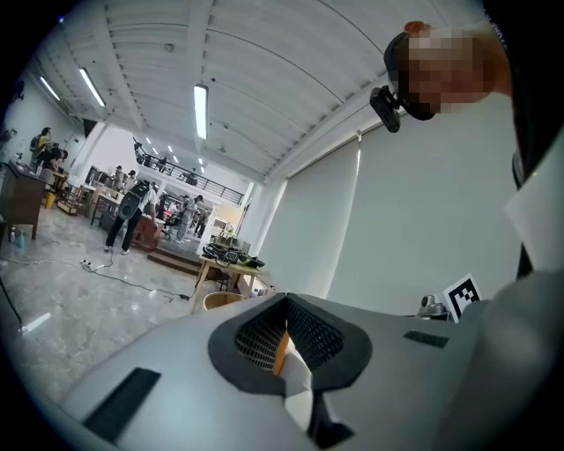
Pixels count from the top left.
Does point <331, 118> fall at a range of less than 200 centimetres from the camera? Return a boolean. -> True
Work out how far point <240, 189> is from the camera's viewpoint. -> 500.2 centimetres.
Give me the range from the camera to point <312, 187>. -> 176.5 centimetres.
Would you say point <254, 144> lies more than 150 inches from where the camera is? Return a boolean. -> False
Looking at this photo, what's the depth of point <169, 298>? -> 128.0 centimetres.
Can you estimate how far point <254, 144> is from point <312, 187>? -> 156.8 centimetres.
